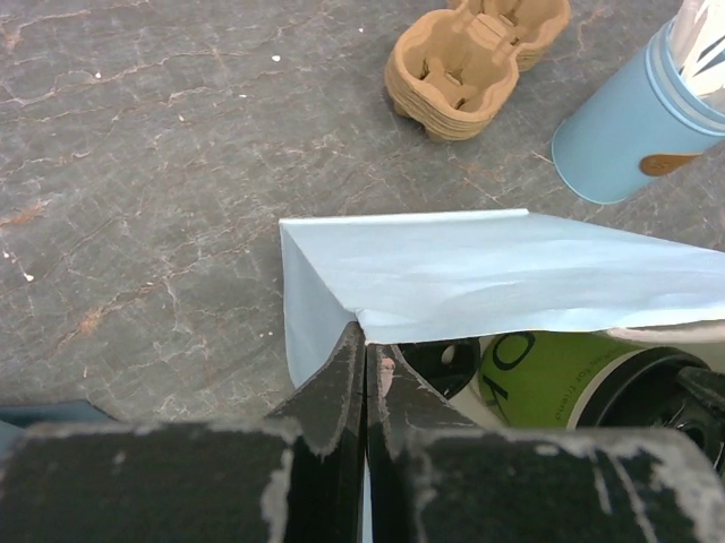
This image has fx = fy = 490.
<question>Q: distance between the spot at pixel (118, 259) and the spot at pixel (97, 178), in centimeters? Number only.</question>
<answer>7.3</answer>
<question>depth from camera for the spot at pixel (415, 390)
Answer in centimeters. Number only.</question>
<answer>9.2</answer>
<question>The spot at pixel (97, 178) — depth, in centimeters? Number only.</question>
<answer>40.5</answer>
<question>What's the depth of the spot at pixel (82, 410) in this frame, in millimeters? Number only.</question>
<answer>347</answer>
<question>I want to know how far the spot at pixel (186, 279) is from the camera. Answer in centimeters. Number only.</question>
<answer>39.7</answer>
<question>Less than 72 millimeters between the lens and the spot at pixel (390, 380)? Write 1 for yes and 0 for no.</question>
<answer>0</answer>
